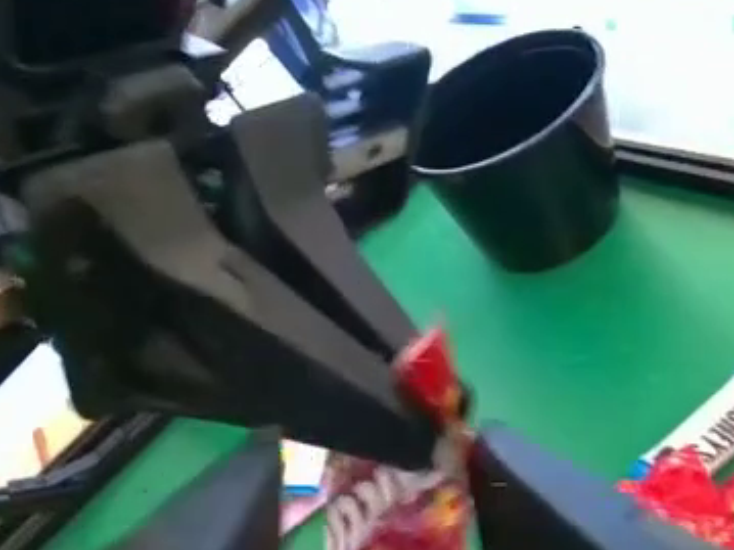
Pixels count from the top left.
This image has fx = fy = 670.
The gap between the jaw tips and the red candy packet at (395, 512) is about 1.4 centimeters.
